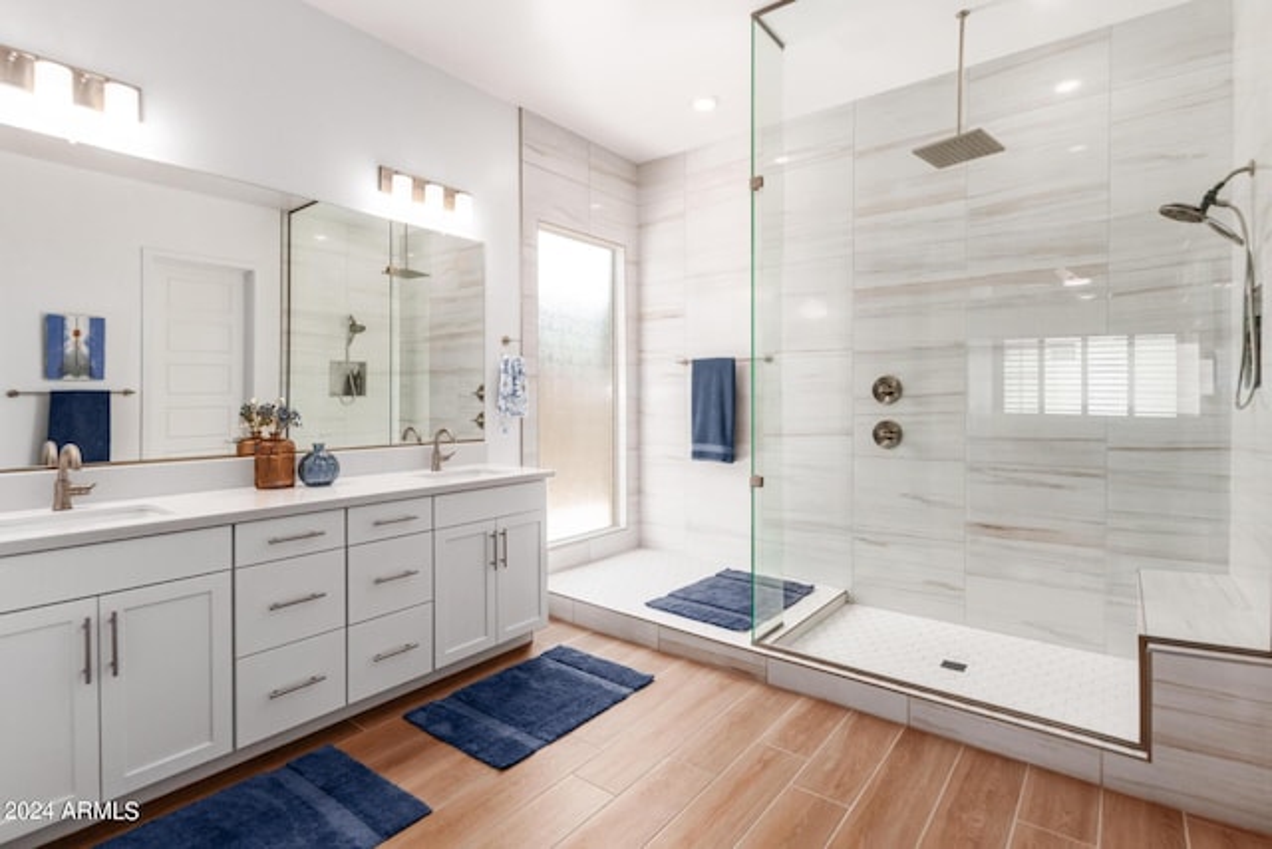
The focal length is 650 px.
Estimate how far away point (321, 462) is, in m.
2.428
